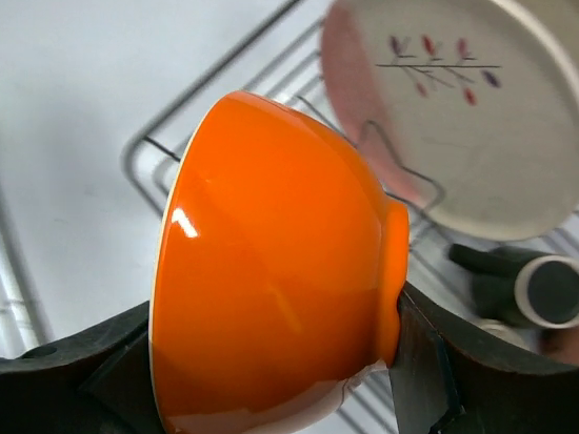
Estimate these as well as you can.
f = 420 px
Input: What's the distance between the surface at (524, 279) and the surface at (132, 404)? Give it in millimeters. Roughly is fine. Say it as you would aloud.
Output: two hundred sixty-seven millimetres
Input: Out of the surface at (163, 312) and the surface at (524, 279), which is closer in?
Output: the surface at (163, 312)
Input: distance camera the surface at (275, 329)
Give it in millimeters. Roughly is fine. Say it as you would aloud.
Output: ninety-four millimetres
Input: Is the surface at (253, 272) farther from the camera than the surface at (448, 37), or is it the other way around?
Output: the surface at (448, 37)
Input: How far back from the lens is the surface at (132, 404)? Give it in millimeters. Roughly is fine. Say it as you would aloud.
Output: eighty-four millimetres
